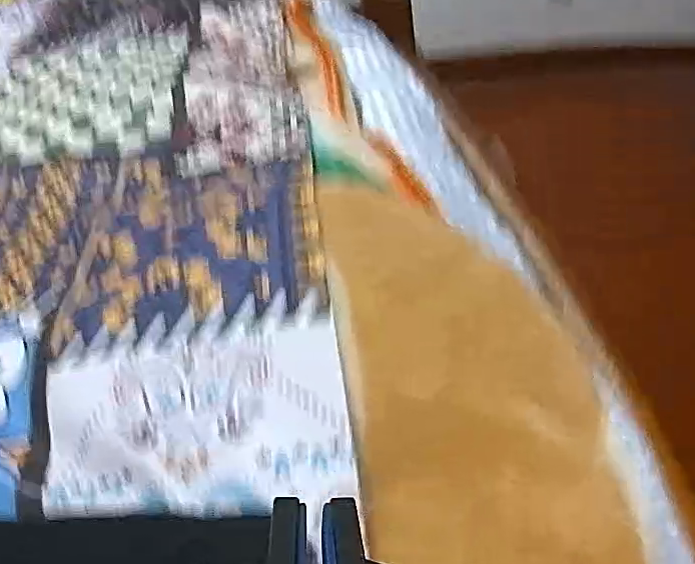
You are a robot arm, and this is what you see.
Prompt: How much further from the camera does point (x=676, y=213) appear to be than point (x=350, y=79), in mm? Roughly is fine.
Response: 568

